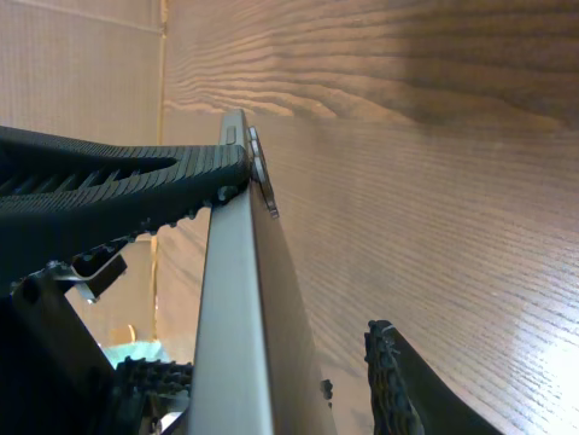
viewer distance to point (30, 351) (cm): 11
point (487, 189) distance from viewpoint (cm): 19
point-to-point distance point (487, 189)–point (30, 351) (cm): 20
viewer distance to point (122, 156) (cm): 8
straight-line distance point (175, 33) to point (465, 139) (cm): 57
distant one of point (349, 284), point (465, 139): point (349, 284)
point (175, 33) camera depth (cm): 63
